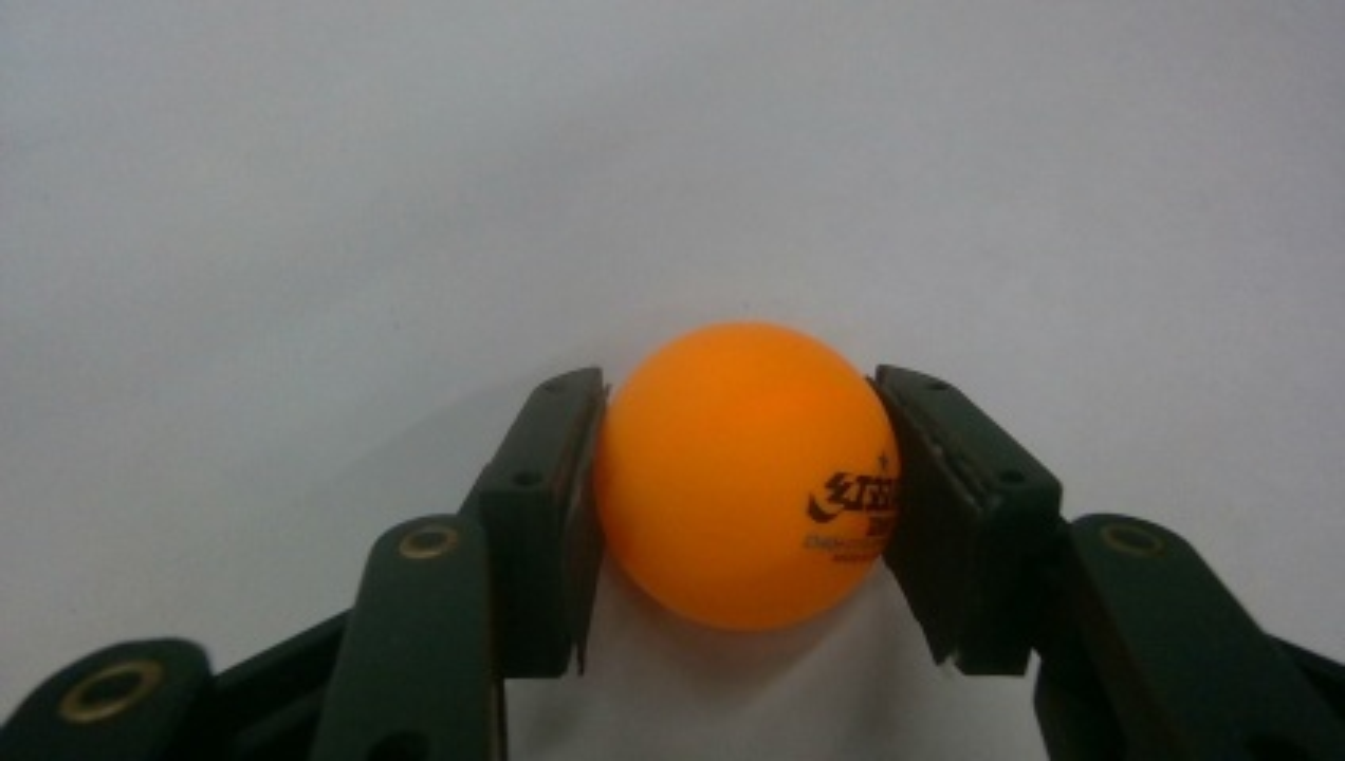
**Jaw opening for the orange ball at column 743, row 467? (in cm) No need to be exact. Answer in a sentence.**
The span of the orange ball at column 743, row 467 from edge to edge is 3 cm.

**What's the camera depth reading for the orange ball at column 743, row 467? (in cm) No need to be exact. Answer in a sentence.**
The camera is separated from the orange ball at column 743, row 467 by 7 cm.

